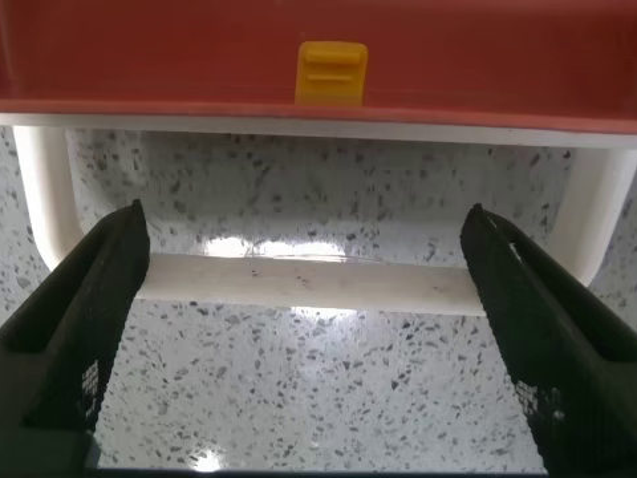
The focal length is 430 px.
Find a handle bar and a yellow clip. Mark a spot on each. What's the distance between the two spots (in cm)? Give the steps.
Handle bar: at (307, 282), depth ≈ 12.6 cm
Yellow clip: at (333, 71), depth ≈ 9.6 cm
Gap in the image plane ≈ 5.0 cm
Depth gap = 12.6 - 9.6 = 3.0 cm
Distance = √(gap in the image plane² + depth gap²) = √(5.0² + 3.0²) = 5.8 cm
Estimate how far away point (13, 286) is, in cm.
16.0
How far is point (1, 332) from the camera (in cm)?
7.7
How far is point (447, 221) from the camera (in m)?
0.14
